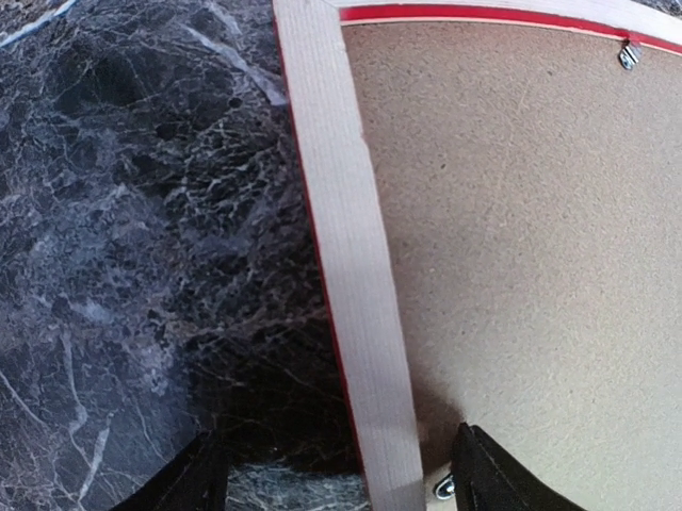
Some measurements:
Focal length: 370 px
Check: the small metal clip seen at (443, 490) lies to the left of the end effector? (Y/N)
N
